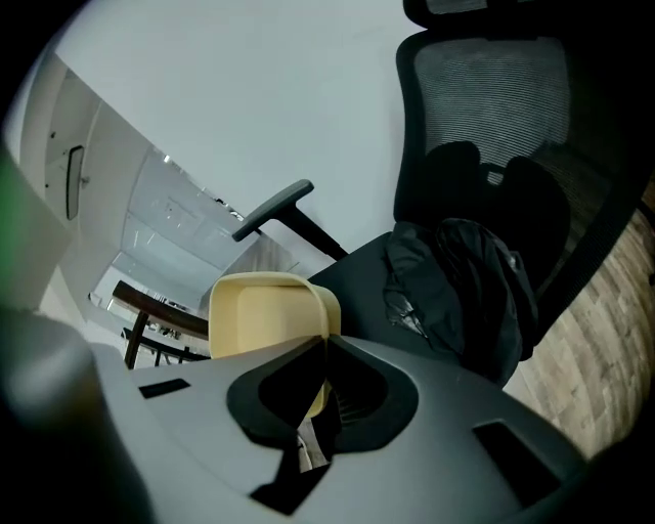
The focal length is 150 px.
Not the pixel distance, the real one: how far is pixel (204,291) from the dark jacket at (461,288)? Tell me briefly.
The dark jacket at (461,288) lies at a distance from pixel (204,291) of about 447.7 centimeters.
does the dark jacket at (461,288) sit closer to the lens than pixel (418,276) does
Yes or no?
Yes.
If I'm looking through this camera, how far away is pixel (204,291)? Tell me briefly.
The distance from the camera to pixel (204,291) is 322.8 centimeters.
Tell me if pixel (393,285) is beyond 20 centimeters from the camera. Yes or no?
Yes.
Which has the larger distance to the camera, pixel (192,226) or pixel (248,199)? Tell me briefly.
Of the pair pixel (192,226) and pixel (248,199), the one farther out is pixel (192,226).
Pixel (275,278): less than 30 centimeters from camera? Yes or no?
Yes.
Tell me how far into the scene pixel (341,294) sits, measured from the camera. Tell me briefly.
In this image, the depth of pixel (341,294) is roughly 44.5 centimeters.
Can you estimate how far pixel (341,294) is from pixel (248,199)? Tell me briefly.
As the crow flies, pixel (248,199) to pixel (341,294) is 42.3 centimeters.
